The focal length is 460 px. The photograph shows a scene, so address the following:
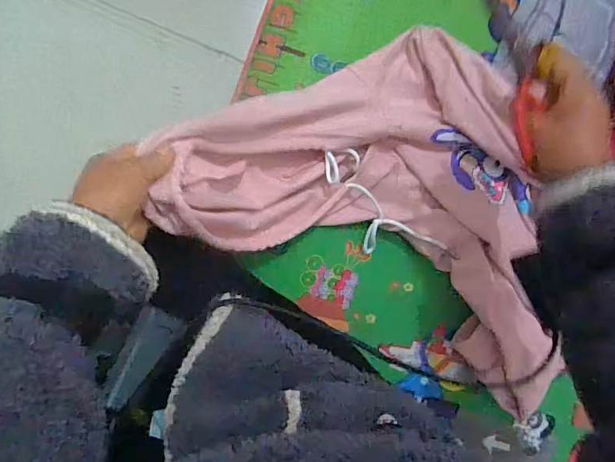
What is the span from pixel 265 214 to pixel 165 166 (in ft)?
0.40

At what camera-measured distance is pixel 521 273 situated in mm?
380

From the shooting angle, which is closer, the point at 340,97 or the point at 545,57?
the point at 545,57

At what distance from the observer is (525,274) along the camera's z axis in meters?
0.37

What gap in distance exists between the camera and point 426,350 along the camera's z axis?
1.741ft

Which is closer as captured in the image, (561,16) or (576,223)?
(576,223)

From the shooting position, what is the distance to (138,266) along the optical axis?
0.32 metres

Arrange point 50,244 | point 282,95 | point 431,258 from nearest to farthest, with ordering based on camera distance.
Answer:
1. point 50,244
2. point 282,95
3. point 431,258

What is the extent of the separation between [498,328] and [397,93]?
11.28 inches

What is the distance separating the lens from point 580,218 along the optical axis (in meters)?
0.31

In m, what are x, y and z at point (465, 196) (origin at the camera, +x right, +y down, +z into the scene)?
(0.183, -0.040, 0.521)

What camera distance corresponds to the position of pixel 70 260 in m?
0.29

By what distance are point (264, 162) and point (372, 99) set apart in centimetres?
13.7

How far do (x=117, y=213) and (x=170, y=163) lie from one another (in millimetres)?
73

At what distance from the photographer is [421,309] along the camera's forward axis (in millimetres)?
525

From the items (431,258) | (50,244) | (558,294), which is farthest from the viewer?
(431,258)

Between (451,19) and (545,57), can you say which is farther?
(451,19)

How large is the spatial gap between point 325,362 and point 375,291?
161 mm

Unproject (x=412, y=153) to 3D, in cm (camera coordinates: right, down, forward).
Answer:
(12.0, -8.8, 51.9)

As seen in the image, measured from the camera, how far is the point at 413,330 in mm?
528

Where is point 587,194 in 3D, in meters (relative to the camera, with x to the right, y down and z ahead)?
(0.196, -0.025, 0.309)

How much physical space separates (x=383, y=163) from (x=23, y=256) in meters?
0.36

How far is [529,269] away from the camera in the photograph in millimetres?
367
